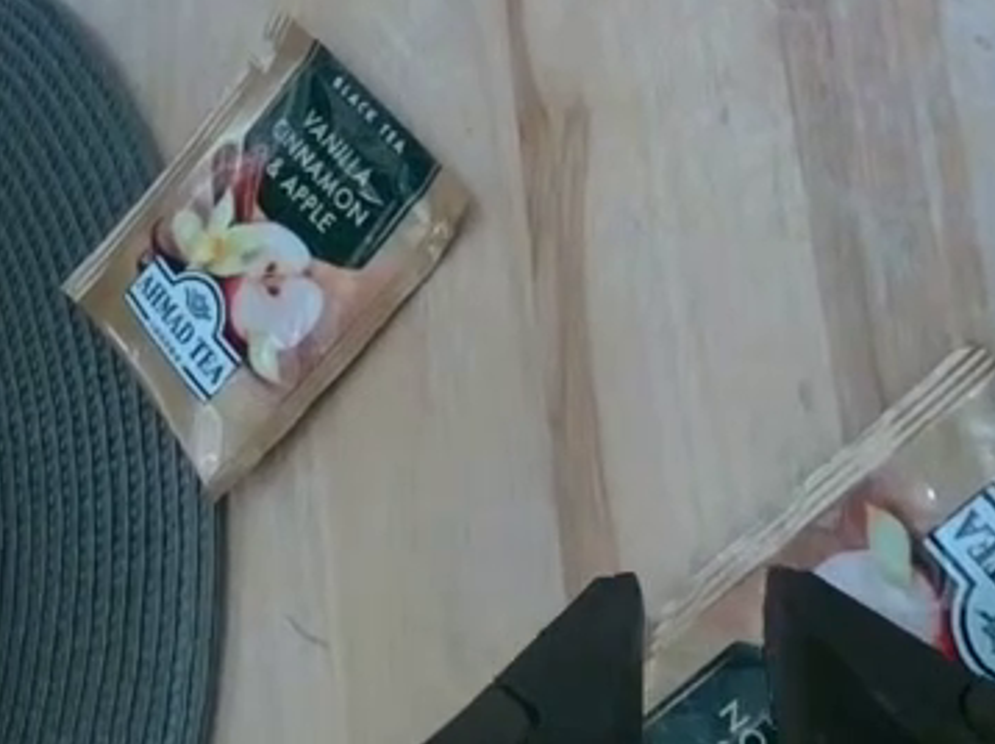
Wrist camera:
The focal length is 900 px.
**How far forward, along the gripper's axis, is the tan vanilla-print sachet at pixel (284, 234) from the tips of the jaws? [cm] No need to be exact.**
8cm

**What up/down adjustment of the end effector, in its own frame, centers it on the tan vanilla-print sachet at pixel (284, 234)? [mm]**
33mm up

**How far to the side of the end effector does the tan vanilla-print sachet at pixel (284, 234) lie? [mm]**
73mm left

